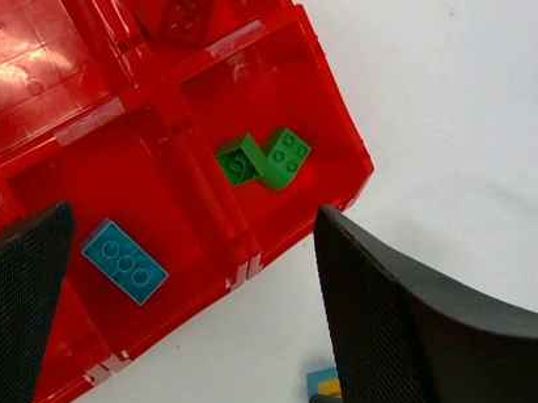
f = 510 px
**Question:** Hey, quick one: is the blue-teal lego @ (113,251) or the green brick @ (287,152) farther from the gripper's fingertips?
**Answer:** the green brick

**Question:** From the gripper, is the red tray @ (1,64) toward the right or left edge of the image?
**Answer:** left

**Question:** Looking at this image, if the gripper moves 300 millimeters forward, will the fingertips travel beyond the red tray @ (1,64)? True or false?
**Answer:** true

